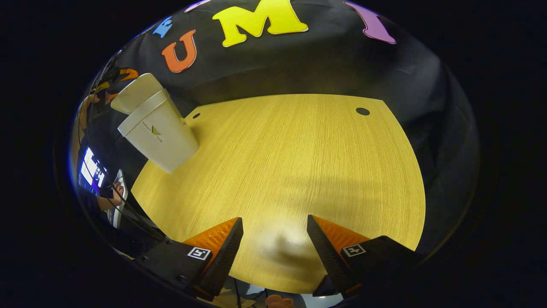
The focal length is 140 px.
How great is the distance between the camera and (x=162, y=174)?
43.2 centimetres

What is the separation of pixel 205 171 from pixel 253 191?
186 millimetres

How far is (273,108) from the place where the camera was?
0.521 m

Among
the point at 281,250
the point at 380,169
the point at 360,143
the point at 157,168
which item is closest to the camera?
the point at 281,250

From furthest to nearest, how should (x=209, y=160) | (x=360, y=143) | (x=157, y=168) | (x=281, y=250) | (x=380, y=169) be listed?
1. (x=157, y=168)
2. (x=209, y=160)
3. (x=360, y=143)
4. (x=380, y=169)
5. (x=281, y=250)

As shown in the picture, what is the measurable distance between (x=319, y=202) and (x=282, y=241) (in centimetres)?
12.0

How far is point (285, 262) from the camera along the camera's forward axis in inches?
7.78

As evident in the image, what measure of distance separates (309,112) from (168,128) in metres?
0.482

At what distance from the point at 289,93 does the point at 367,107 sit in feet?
1.159

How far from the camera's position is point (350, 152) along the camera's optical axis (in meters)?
0.322

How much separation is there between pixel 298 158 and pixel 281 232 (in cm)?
20.4

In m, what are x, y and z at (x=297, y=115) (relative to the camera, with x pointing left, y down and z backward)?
(-0.082, -0.167, -0.458)

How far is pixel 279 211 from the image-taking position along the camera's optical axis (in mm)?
271

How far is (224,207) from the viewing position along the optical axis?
30.0 centimetres

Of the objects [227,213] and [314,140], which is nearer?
[227,213]

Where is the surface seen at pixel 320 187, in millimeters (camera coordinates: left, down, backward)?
(-102, 74, -285)

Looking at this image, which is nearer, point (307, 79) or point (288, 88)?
point (307, 79)

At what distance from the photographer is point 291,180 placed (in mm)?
312

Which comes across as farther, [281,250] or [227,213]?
[227,213]

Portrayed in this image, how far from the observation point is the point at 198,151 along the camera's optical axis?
0.460 metres

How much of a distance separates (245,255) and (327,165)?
0.993ft

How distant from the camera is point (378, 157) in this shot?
290 millimetres

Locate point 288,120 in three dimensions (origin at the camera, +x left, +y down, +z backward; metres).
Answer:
(-0.048, -0.145, -0.453)
